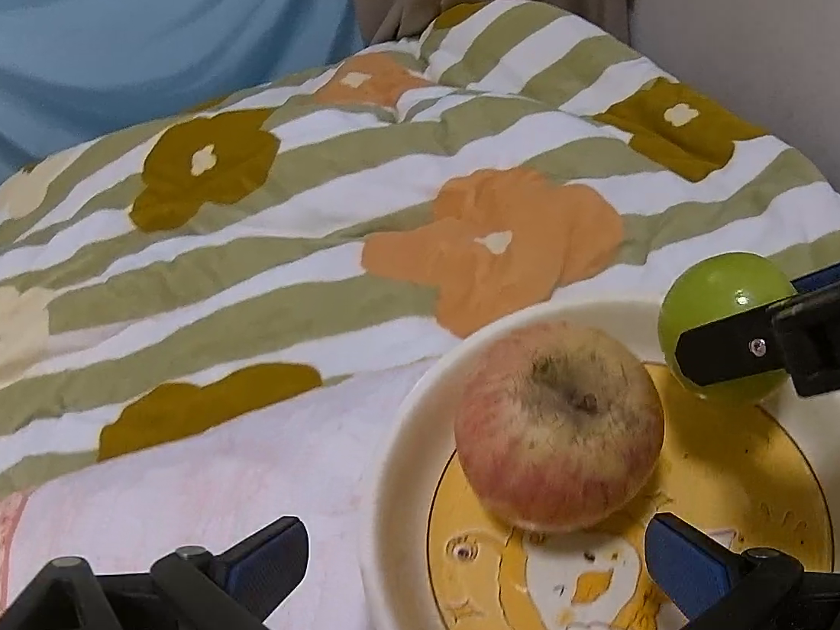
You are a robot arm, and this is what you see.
In standard image coordinates, is the x value of the red-yellow apple at 560,425 less than half the image width?
=> no
Is more or less of the pink patterned cloth at 182,498 found on the photo's right half than on its left half?
=> less
